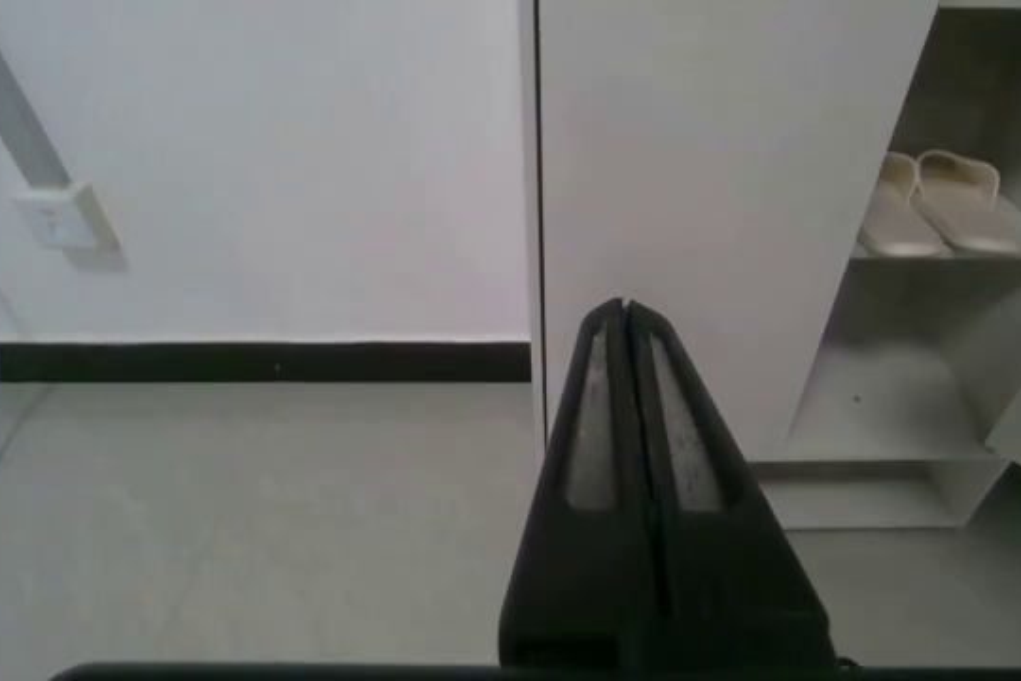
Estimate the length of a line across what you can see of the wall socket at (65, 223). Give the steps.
Physical span ≈ 8.0 cm
Endpoints: (61, 190), (69, 248)
Span in the image = √((69 - 61)² + (248 - 190)²) = 59 px
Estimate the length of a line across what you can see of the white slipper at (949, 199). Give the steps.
Physical span ≈ 9.3 cm
Endpoints: (914, 196), (1002, 205)
Span in the image = √((1002 - 914)² + (205 - 196)²) = 88 px
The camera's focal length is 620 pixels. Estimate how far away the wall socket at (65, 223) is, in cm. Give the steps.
Depth = focal length · physical span / span in the image = 620 · 8.0 / 59 = 84.1 cm
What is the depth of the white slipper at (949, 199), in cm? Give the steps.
Depth = focal length · physical span / span in the image = 620 · 9.3 / 88 = 65.5 cm
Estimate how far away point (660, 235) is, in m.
0.53
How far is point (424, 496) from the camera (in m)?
0.85
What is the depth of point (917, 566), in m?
0.81
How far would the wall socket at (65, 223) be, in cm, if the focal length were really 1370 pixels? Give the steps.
Depth = focal length · physical span / span in the image = 1370 · 8.0 / 59 = 185.8 cm
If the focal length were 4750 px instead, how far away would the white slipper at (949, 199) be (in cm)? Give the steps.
Depth = focal length · physical span / span in the image = 4750 · 9.3 / 88 = 502.0 cm
